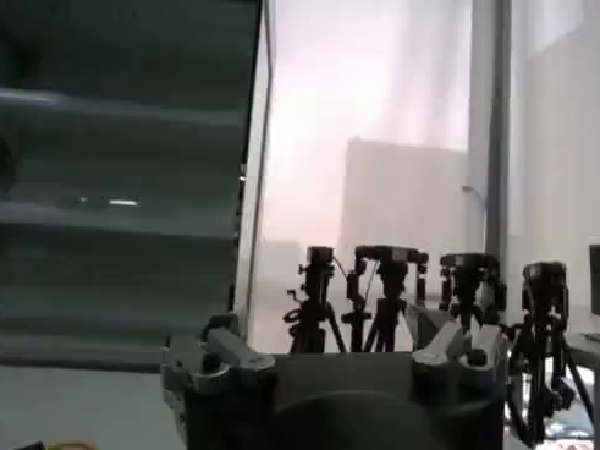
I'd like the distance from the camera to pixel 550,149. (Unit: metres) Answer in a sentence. Relative to the camera, pixel 550,149 sits at a depth of 1.86 metres.
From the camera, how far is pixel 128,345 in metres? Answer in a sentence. In camera coordinates, pixel 128,345 has a depth of 1.17 metres.
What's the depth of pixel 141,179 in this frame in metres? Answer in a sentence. The estimated depth of pixel 141,179 from the camera is 1.57 metres.
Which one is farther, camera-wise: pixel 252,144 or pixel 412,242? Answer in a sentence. In this photo, of pixel 252,144 and pixel 412,242, the more distant one is pixel 412,242.
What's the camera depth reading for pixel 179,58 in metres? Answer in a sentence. The scene depth at pixel 179,58 is 1.60 metres.
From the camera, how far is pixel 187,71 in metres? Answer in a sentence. Pixel 187,71 lies at roughly 1.63 metres from the camera.
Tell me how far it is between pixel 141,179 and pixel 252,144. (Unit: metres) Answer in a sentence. The Euclidean distance from pixel 141,179 to pixel 252,144 measures 0.66 metres.
